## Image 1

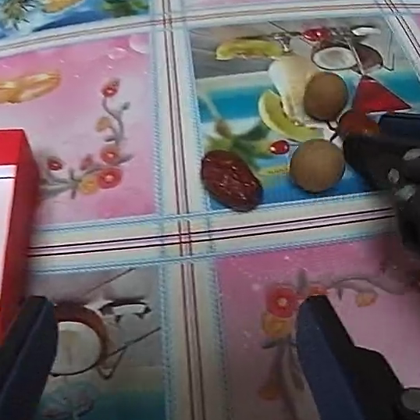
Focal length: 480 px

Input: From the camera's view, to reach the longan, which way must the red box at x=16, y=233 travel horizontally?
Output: Right
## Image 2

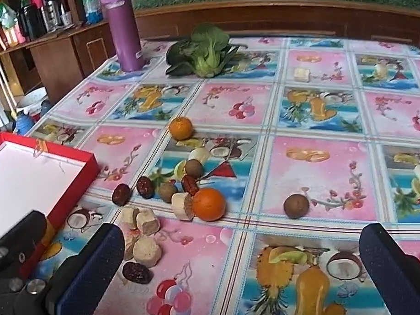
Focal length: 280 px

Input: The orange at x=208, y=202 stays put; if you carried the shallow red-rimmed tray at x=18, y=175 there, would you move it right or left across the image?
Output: Right
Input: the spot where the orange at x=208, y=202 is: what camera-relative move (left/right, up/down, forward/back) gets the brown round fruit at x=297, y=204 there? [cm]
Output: Left 8.5 centimetres, up 0.3 centimetres and back 0.2 centimetres
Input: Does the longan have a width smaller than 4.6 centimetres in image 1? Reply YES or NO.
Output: YES
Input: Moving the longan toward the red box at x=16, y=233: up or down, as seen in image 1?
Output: Down
